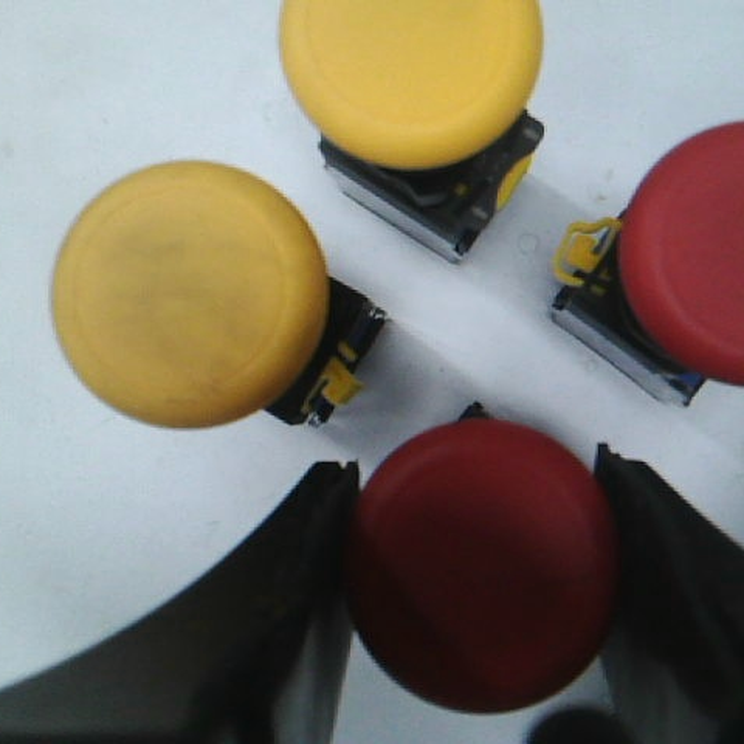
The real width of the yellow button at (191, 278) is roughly 3.8 cm.
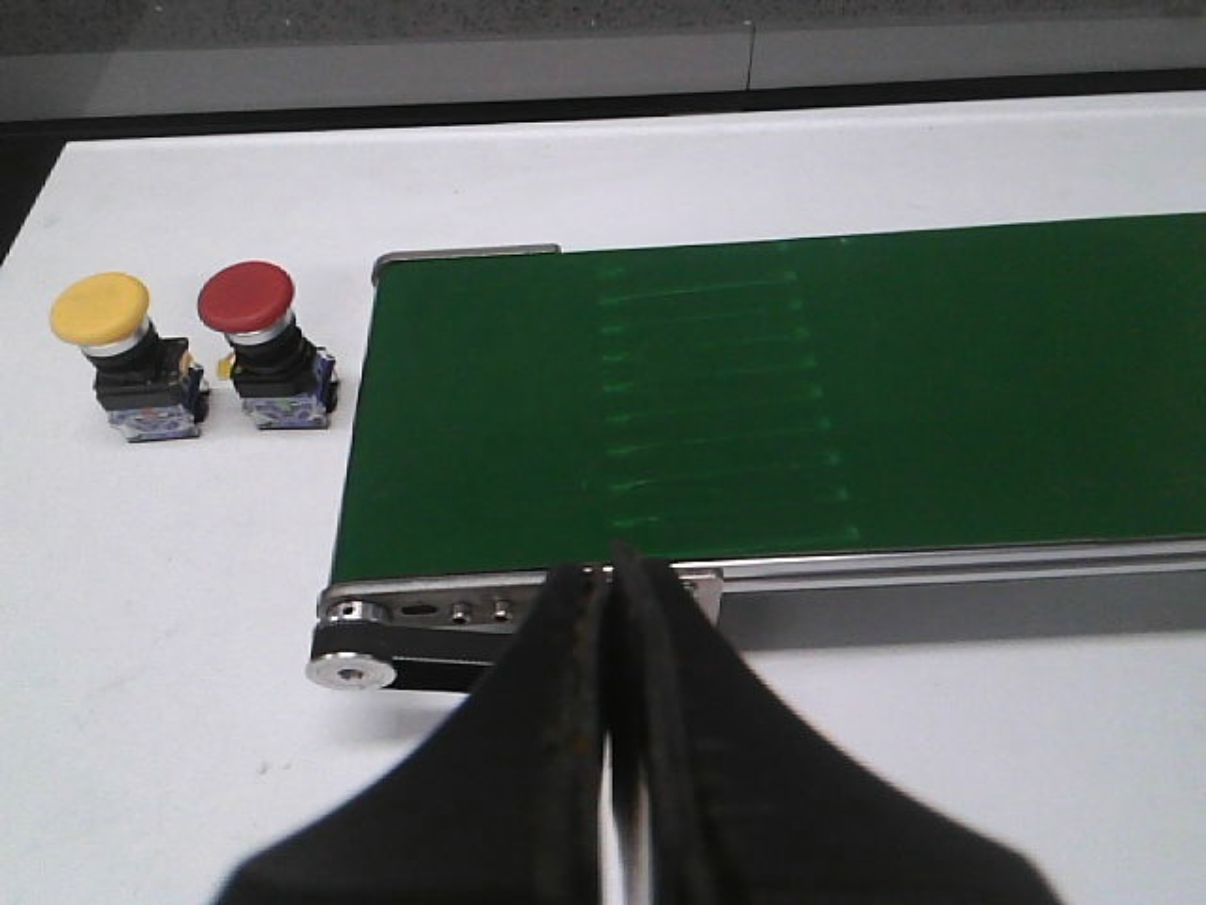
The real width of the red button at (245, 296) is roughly 3.8 cm.
